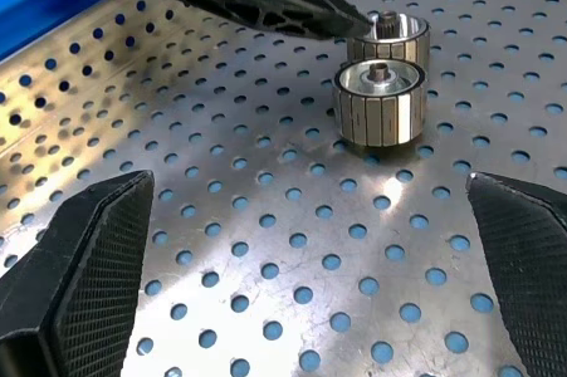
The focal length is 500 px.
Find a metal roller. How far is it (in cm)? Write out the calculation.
Position in the image: (380, 94)
Endpoints: (336, 103), (425, 103)
Span in the image = 425 - 336 = 89 px
Physical span ≈ 3.2 cm
Depth = focal length × physical span / span in the image = 500 × 3.2 / 89 = 18.0 cm
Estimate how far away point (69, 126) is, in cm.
25.1
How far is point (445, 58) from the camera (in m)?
0.23
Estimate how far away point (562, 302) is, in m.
0.07
